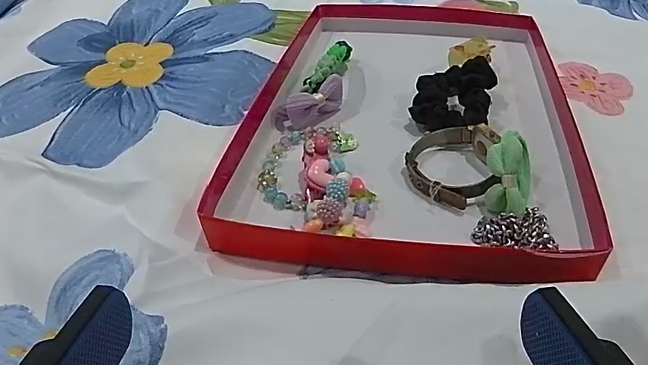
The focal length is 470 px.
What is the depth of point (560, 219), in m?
0.244
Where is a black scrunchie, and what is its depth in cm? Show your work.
Position in the image: (467, 81)
Edges: (412, 101), (491, 88)
Size in the image = √((491 − 412)² + (101 − 88)²) = 80 px
Real size ≈ 5.7 cm
Depth = focal length × real size / size in the image = 470 × 5.7 / 80 = 33.5 cm
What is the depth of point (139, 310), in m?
0.167
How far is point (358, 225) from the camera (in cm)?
25.2
